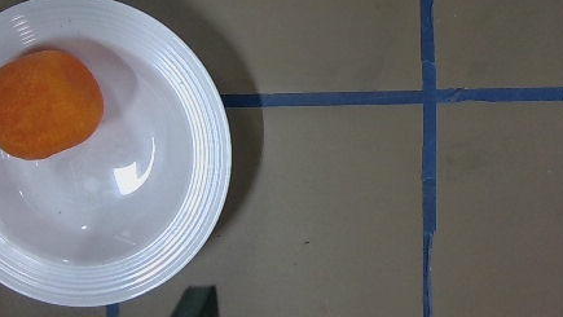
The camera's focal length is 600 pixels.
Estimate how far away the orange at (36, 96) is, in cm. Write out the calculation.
Physical size: about 6.6 cm
Edge pixels: (21, 57), (58, 151)
Size in pixels = sqrt((58 - 21)^2 + (151 - 57)^2) = 101 px
Depth = focal length * physical size / size in pixels = 600 * 6.6 / 101 = 39.2 cm
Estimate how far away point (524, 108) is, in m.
0.443
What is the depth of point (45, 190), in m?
0.447
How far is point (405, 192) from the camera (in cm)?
45.0
